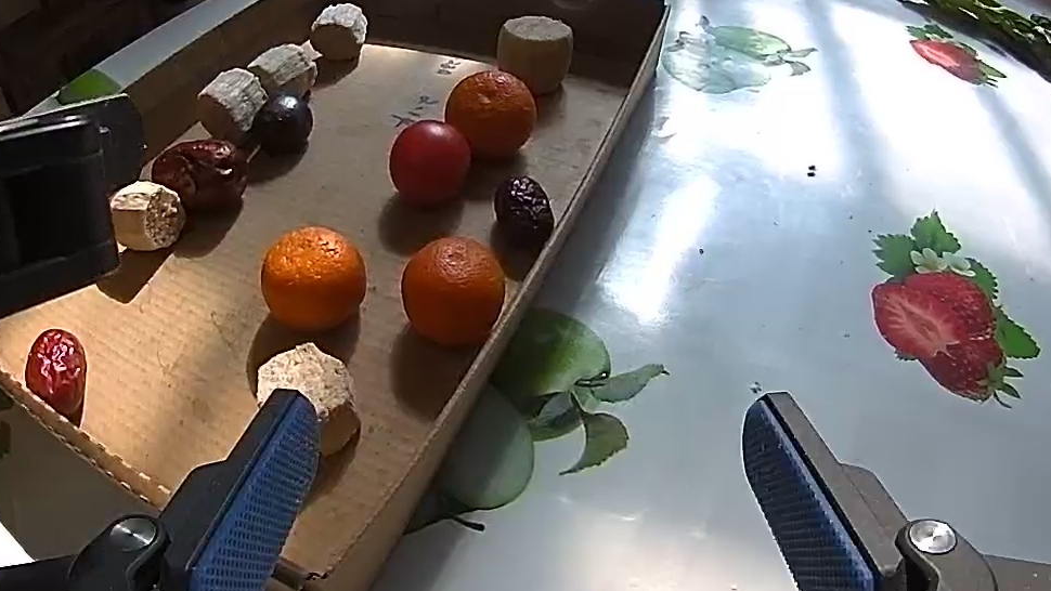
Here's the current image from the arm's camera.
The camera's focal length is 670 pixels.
Operator: To move the shallow cardboard tray @ (180, 329) off the picture by the shortest route, should it be slid right or left?
A. left
B. right
Robot: A
Operator: Cutting the print down the middle and keeping only the right piece, would you still have most of the shallow cardboard tray @ (180, 329)?
A. yes
B. no
Robot: B
